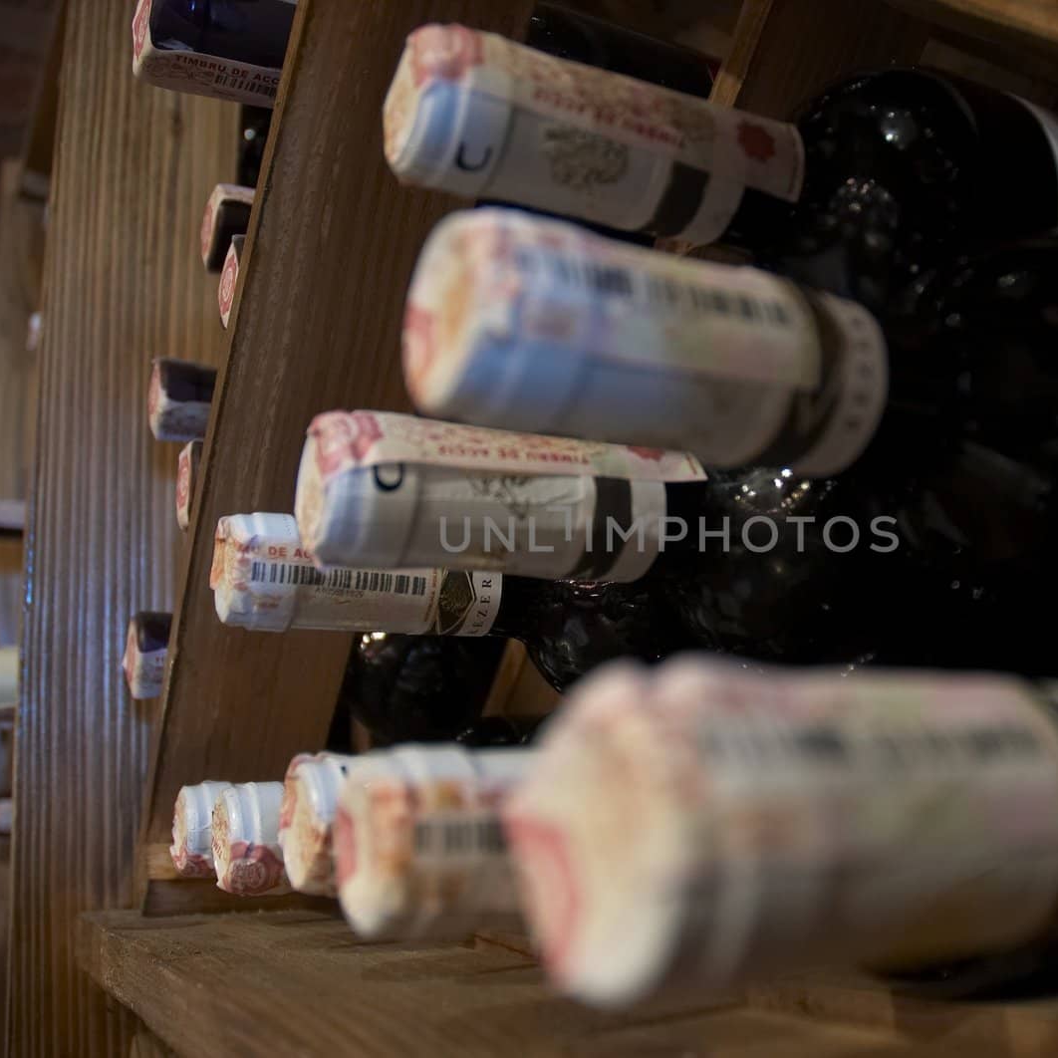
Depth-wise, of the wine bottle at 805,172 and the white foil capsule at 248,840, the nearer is the wine bottle.
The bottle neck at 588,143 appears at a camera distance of 30.6 centimetres.
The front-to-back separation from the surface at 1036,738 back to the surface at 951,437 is 8.8 centimetres.
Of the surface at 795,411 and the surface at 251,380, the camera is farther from the surface at 251,380.
